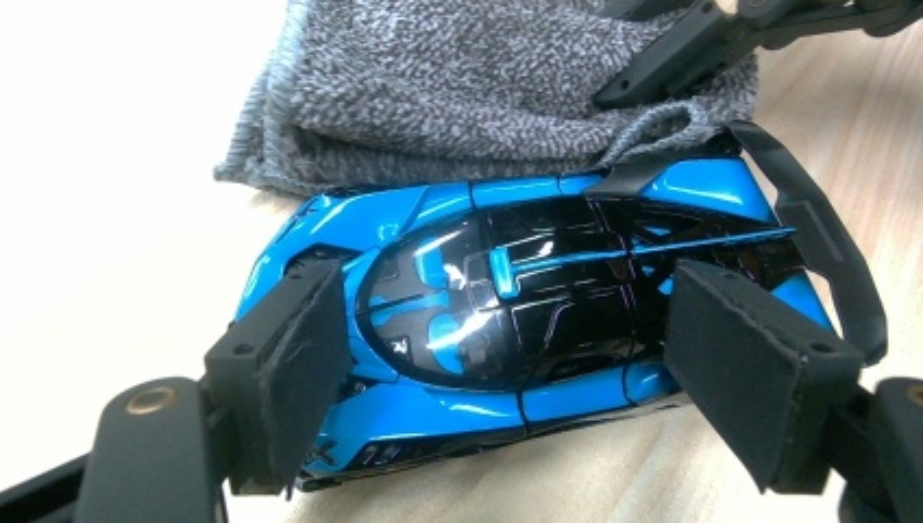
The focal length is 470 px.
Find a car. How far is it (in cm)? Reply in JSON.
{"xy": [508, 271], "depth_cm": 10.1}
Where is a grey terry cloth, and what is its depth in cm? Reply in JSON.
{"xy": [412, 92], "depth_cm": 12.0}
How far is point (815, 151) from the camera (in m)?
0.174
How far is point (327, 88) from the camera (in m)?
0.112
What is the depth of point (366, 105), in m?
0.115
